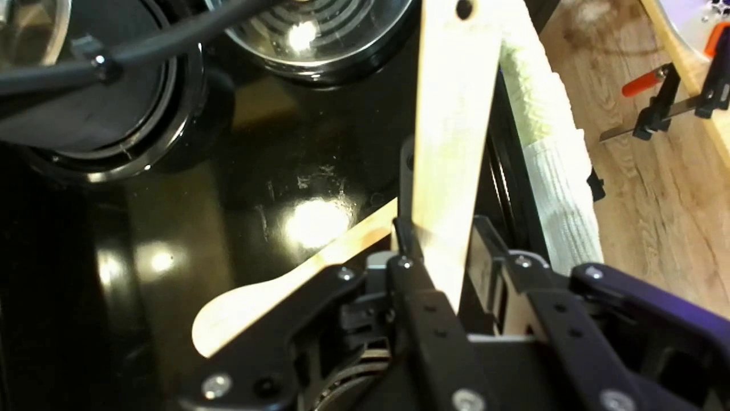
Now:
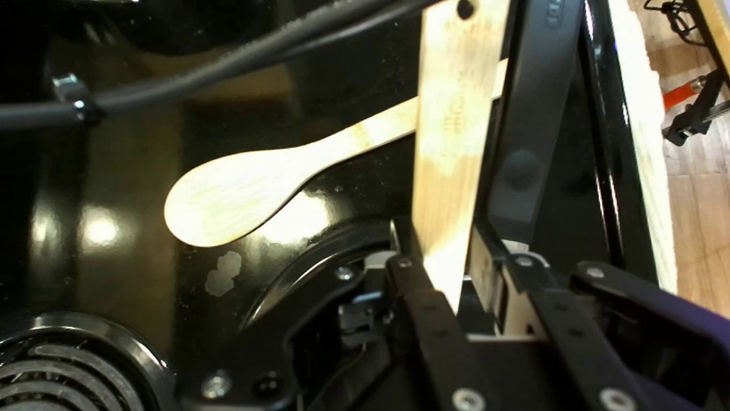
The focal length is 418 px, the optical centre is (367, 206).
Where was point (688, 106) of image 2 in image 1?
[652, 99]
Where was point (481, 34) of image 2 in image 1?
moved
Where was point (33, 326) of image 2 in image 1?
out of view
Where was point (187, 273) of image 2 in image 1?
hidden
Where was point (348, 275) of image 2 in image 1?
on the gripper
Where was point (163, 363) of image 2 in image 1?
out of view
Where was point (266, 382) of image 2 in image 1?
on the gripper
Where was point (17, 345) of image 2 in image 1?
out of view
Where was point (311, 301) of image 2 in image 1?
on the gripper
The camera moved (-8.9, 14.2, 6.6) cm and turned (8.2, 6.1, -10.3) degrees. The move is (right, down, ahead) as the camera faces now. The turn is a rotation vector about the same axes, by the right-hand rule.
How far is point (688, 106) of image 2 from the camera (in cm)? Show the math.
In image 1: (652, 99)
Lens distortion: small
Without the rotation = (652, 99) rotated by (-8.2, -6.1, 10.3) degrees = (595, 210)
Parallax in y = 210 - 106 = 104 px
Pixels from centre = 210 - 206 = 4 px
Depth = (focal length · move down - pixels from centre · move ahead) / parallax = (418 · 14.2 - 4 · 6.6) / 104 = (5935.6 - 26.4) / 104 = 5909.2 / 104 = 56.8 cm
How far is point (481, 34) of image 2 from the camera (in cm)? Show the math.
In image 1: it moved, so can't triangulate
Estimated depth ≈ 12.8 cm
